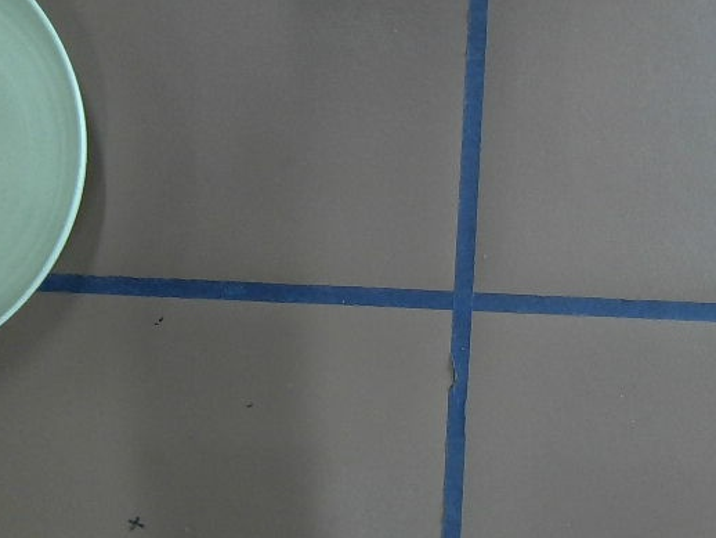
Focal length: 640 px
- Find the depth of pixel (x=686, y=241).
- 33.6 cm
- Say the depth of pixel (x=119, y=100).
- 34.0 cm
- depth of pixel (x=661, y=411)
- 33.9 cm
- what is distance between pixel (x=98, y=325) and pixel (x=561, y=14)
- 29.6 cm
